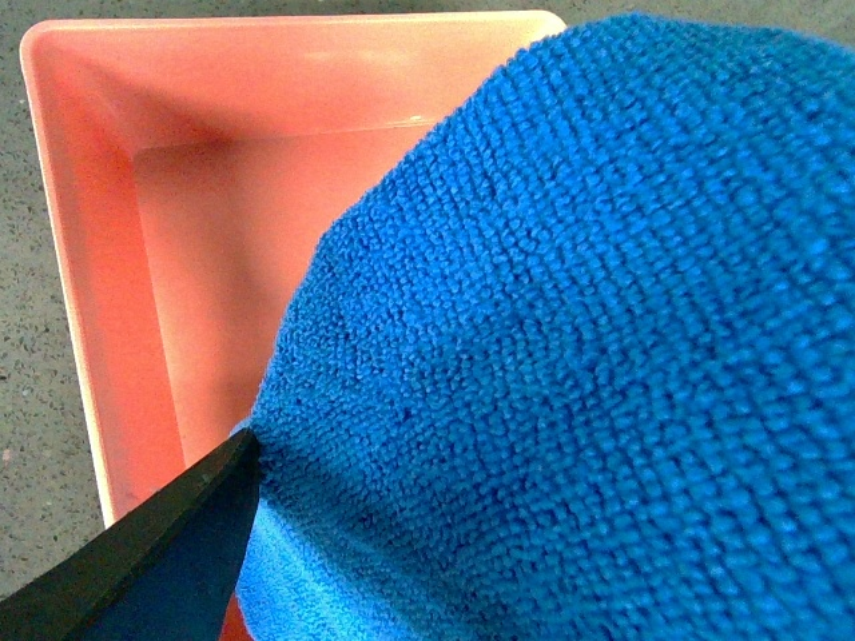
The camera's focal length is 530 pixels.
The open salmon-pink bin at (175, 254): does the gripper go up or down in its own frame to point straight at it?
Down.
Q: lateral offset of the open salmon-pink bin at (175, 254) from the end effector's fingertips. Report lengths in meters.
0.151 meters left.
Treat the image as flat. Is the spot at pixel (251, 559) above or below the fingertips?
Below.
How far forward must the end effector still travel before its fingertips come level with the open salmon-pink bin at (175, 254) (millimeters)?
Roughly 203 millimeters.
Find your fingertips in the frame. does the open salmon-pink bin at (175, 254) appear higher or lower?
Higher.
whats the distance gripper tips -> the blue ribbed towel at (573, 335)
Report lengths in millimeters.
Roughly 43 millimeters.
